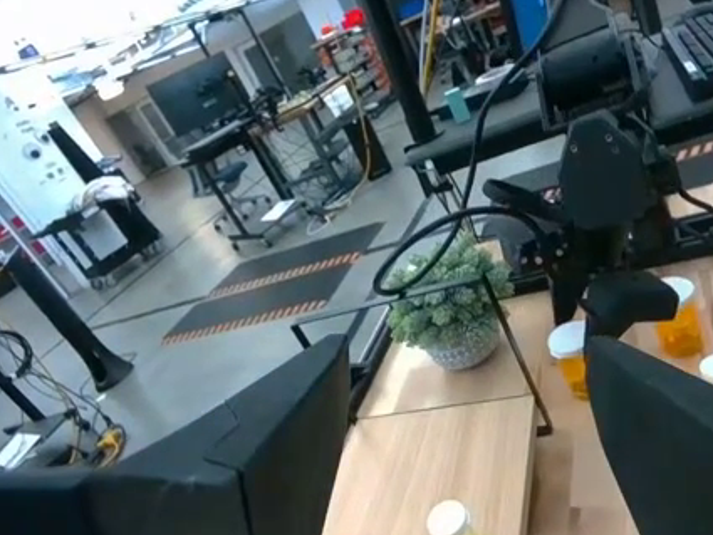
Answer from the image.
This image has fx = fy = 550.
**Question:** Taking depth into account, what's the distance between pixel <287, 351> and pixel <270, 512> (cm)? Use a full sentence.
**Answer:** Going straight from pixel <287, 351> to pixel <270, 512> covers 290 centimeters.

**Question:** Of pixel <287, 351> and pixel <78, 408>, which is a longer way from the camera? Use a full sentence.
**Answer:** From the camera's viewpoint, the farther of pixel <287, 351> and pixel <78, 408> is pixel <78, 408>.

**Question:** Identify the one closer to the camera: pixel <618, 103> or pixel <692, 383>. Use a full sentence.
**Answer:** Looking at pixel <618, 103> and pixel <692, 383>, the camera sits closer to pixel <692, 383>.

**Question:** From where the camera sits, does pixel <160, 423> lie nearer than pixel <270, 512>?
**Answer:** nope

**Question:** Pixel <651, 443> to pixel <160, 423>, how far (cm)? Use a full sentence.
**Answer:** The direct distance between pixel <651, 443> and pixel <160, 423> works out to 313 centimeters.

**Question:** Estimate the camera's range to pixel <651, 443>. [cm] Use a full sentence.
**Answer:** The estimated depth of pixel <651, 443> from the camera is 8 centimeters.

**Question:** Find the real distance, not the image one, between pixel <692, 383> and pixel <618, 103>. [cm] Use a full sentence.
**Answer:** Measured point to point, pixel <692, 383> and pixel <618, 103> are 37 centimeters apart.

